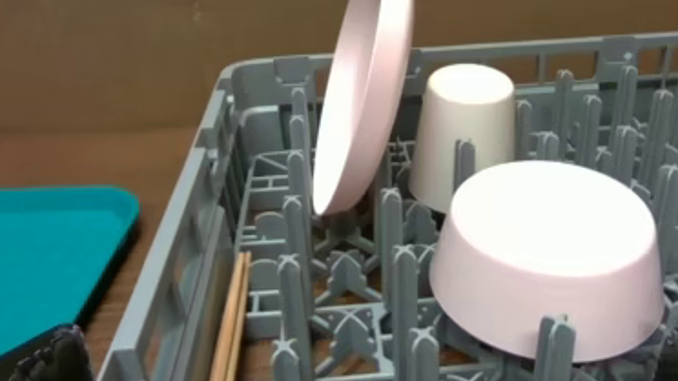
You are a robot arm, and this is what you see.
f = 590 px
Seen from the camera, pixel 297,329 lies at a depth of 298 mm.
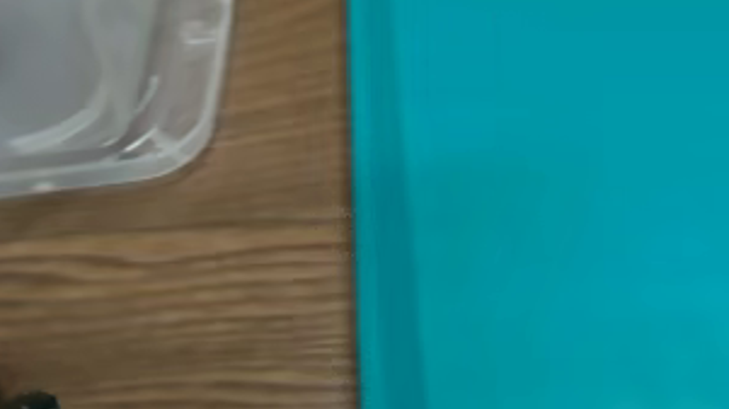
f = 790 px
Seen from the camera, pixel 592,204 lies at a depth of 238 mm.
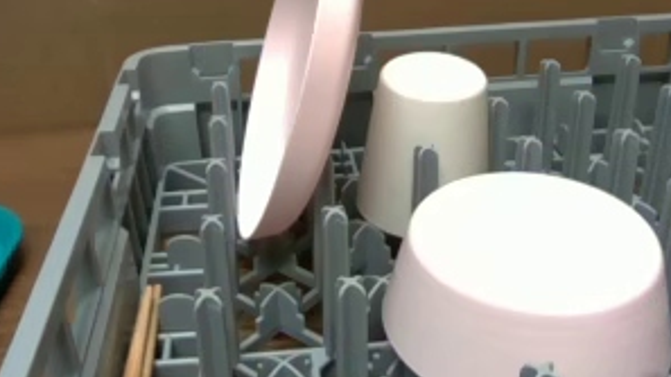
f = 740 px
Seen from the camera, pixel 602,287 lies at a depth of 271 mm.
